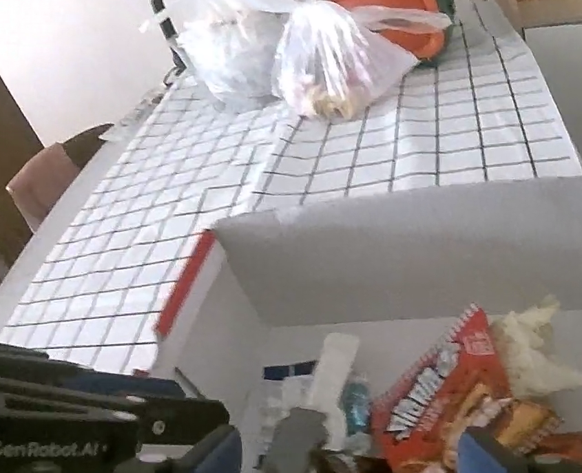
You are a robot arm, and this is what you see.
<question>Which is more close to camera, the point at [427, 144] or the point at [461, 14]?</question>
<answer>The point at [427, 144] is the nearer one.</answer>
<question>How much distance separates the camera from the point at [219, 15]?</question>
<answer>Roughly 74.9 centimeters.</answer>
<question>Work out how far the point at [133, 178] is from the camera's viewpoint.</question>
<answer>It's about 76.6 centimeters away.</answer>
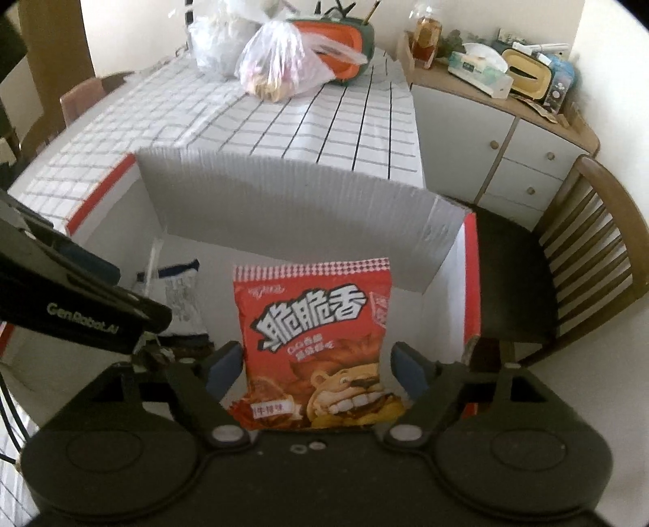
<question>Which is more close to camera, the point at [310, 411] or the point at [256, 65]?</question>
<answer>The point at [310, 411] is the nearer one.</answer>
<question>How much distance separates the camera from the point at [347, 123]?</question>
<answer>Roughly 43.9 centimeters.</answer>
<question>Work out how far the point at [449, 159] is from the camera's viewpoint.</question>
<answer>It's about 71.0 centimeters away.</answer>
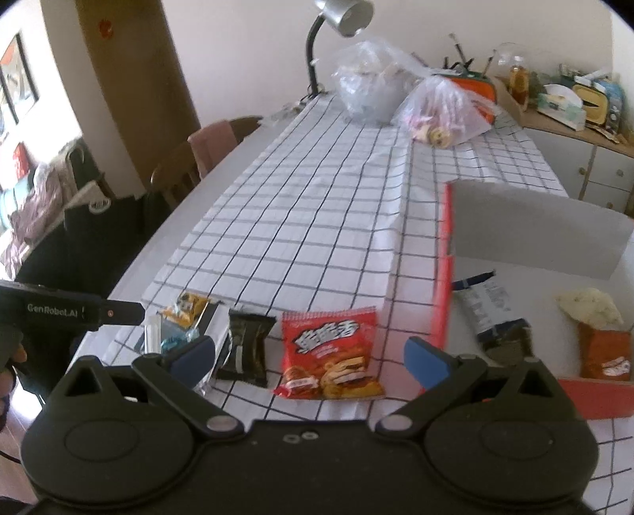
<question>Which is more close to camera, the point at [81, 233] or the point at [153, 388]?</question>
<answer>The point at [153, 388] is the nearer one.</answer>
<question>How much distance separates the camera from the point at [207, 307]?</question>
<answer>Roughly 33.3 centimeters.</answer>
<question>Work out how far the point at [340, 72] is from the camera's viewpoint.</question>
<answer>It's about 64.2 centimeters away.</answer>
